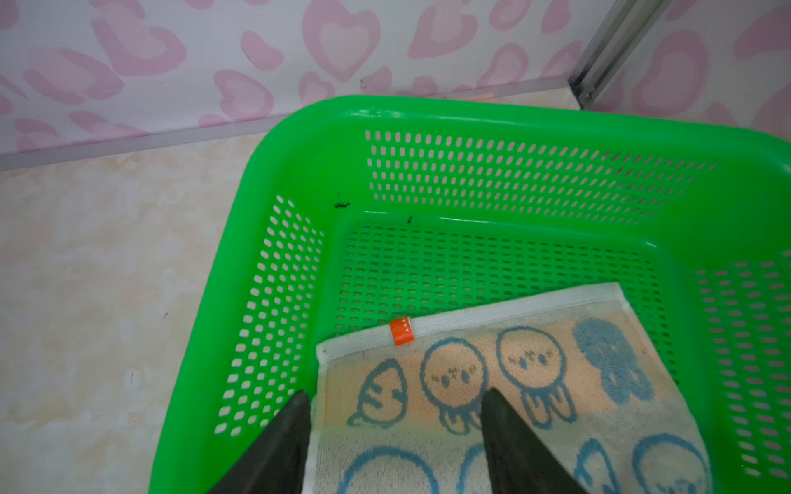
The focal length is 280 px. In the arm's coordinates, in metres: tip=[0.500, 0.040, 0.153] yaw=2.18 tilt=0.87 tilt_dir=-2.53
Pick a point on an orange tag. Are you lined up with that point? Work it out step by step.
Orange tag: at (399, 326)
Where the gripper would land if lowered straight down: (392, 389)
Gap right in the picture ≈ 0.006 m
Gap up in the picture ≈ 0.041 m
Picture right, in the arm's axes = (cos(yaw), sin(yaw)) = (cos(2.18), sin(2.18)) = (-0.572, 0.820)
Picture up, in the arm's axes = (-sin(yaw), cos(yaw)) = (-0.820, -0.572)
Move = gap right × picture right + gap up × picture up = 0.006 × (-0.572, 0.820) + 0.041 × (-0.820, -0.572) = (-0.037, -0.019) m
Target = tip + move = (0.500, 0.040) + (-0.037, -0.019) = (0.463, 0.021) m
Distance to move = √((-0.037)² + (-0.019)²) = 0.042 m
Lined up (within 0.02 m)? 0.042 ≥ 0.02, so no
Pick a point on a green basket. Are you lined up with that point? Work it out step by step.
Green basket: at (408, 206)
Where the gripper would land if lowered straight down: (392, 389)
Gap right in the picture ≈ 0.015 m
Gap up in the picture ≈ 0.141 m
Picture right, in the arm's axes = (cos(yaw), sin(yaw)) = (cos(2.18), sin(2.18)) = (-0.572, 0.820)
Picture up, in the arm's axes = (-sin(yaw), cos(yaw)) = (-0.820, -0.572)
Move = gap right × picture right + gap up × picture up = 0.015 × (-0.572, 0.820) + 0.141 × (-0.820, -0.572) = (-0.124, -0.068) m
Target = tip + move = (0.500, 0.040) + (-0.124, -0.068) = (0.376, -0.028) m
Distance to move = √((-0.124)² + (-0.068)²) = 0.141 m
Lined up (within 0.02 m)? 0.141 ≥ 0.02, so no
